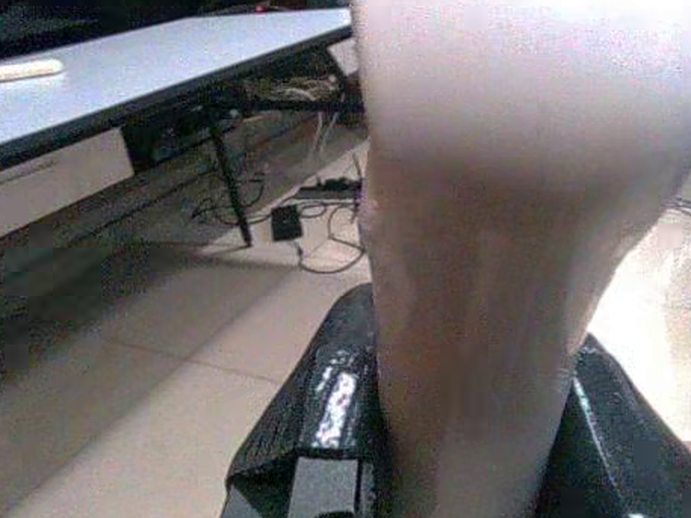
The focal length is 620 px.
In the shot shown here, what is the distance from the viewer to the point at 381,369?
6.2 cm

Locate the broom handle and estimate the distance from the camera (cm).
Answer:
(514, 181), 5.8 cm

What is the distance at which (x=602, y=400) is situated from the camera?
0.067 m

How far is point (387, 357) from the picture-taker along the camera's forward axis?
60 millimetres

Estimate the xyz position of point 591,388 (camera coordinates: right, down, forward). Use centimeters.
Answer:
(2.8, 1.5, 6.9)

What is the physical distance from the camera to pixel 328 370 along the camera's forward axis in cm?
7.0

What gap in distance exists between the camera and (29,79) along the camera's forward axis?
1.060 metres

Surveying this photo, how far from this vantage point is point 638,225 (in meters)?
0.064

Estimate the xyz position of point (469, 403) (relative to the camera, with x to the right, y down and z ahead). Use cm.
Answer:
(1.2, 1.4, 5.7)

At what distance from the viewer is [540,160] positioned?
5.6 centimetres

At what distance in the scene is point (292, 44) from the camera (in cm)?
105.4
